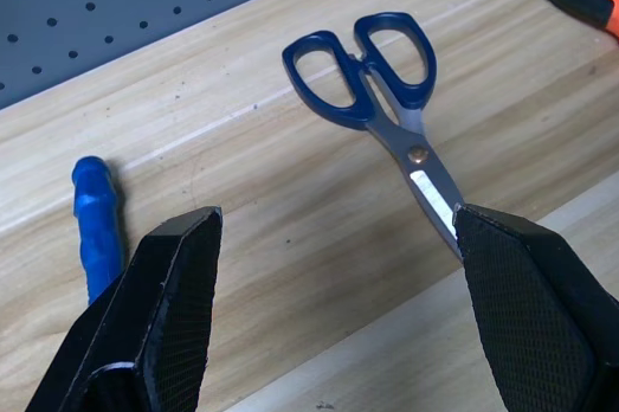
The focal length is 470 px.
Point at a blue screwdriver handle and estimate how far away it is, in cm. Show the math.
Position in the image: (95, 208)
Edge pixels: (79, 231), (118, 227)
Size in pixels = √((118 − 79)² + (231 − 227)²) = 39 px
Actual size ≈ 1.7 cm
Distance from the camera = focal length × actual size ÷ size in pixels = 470 × 1.7 ÷ 39 = 20.5 cm
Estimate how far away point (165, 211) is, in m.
0.23
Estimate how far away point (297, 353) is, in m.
0.18
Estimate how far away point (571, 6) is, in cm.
26.4
